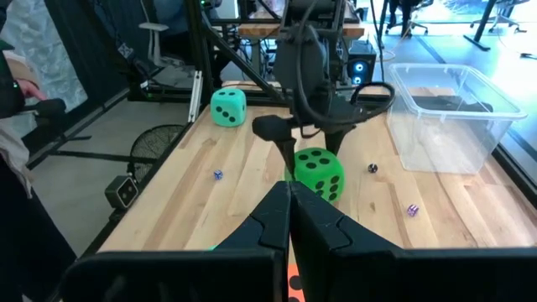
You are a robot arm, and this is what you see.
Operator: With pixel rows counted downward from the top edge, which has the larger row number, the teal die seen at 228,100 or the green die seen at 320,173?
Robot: the green die
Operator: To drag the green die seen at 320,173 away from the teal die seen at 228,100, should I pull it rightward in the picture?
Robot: yes
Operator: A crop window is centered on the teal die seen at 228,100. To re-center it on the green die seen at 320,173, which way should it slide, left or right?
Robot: right
